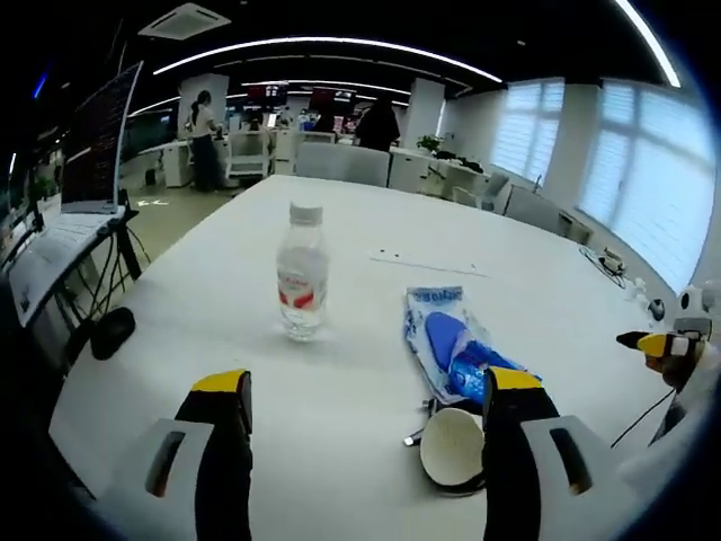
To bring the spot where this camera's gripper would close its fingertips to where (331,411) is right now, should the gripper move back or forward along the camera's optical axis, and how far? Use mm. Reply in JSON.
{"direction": "forward", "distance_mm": 93}

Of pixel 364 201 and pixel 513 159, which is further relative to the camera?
pixel 513 159

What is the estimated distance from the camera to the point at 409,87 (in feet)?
15.138

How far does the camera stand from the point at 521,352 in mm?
325

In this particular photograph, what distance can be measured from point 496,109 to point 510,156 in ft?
4.070

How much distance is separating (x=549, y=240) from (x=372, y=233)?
38.51 inches

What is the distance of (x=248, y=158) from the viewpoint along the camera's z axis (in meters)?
2.223

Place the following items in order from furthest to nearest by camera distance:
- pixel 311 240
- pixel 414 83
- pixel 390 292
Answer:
pixel 414 83 > pixel 390 292 > pixel 311 240

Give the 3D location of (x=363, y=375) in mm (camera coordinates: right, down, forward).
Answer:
(-5, 130, 265)

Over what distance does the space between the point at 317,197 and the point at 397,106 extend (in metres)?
5.659

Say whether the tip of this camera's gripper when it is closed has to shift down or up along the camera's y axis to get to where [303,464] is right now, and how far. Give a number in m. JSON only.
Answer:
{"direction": "down", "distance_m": 0.136}

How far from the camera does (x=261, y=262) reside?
416mm

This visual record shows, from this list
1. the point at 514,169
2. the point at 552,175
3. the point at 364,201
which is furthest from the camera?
the point at 514,169

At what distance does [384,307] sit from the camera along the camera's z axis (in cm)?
37.4

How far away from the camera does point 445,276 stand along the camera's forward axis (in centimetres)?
48.0

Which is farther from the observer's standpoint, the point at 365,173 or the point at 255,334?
the point at 365,173

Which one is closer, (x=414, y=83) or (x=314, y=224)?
(x=314, y=224)

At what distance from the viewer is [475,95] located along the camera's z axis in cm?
398.4

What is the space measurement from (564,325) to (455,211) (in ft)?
2.115

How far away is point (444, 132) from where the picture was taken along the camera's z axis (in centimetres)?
554.9

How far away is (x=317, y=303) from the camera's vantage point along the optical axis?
25.5cm

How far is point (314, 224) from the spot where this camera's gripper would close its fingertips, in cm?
13.7

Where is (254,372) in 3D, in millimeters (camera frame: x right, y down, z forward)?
(-133, 123, 236)

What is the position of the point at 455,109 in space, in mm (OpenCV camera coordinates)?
(2338, -4184, 4991)

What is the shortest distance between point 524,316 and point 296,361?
0.435 m

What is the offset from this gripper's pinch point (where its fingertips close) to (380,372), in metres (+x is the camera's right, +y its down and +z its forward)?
(0.018, 0.078, 0.148)

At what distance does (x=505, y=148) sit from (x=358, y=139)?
2.655 m
